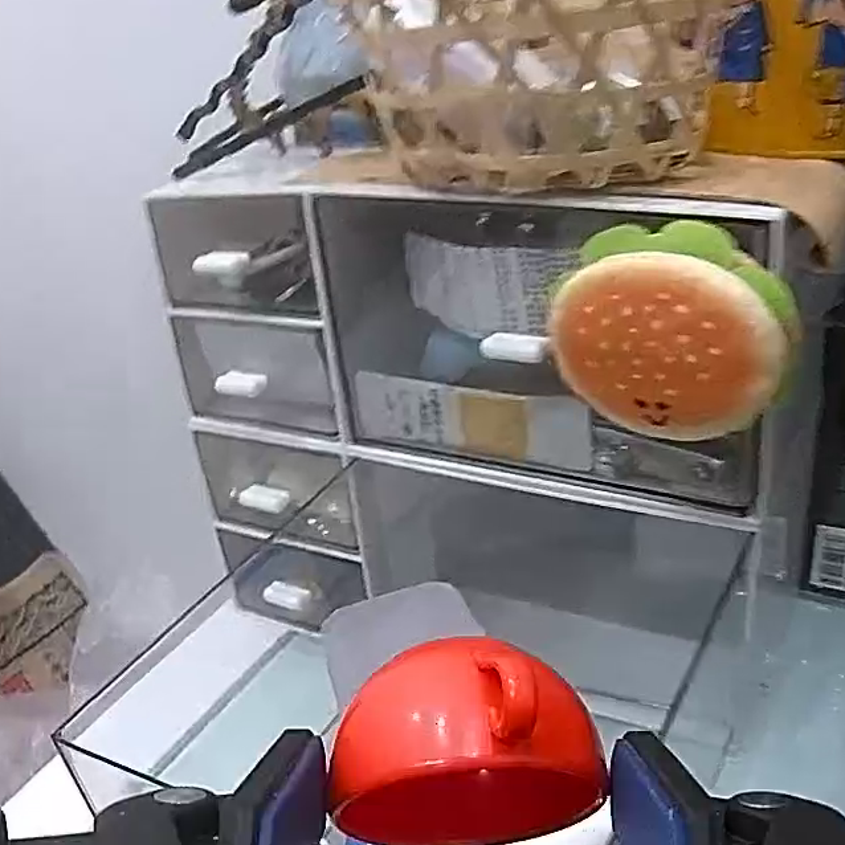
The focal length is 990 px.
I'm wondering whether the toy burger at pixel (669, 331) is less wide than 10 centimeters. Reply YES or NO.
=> YES
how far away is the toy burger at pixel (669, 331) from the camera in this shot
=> about 23 centimeters
